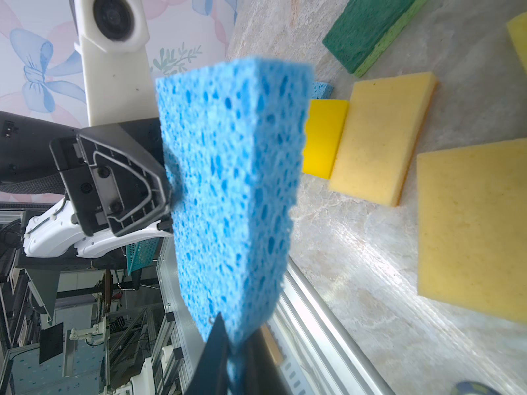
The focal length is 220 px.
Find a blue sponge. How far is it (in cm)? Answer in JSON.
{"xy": [234, 109], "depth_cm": 5.0}
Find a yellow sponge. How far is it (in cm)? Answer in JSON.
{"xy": [486, 259], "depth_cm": 16.0}
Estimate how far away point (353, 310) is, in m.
0.255
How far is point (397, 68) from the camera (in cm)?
23.1
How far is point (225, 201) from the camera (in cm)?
6.1
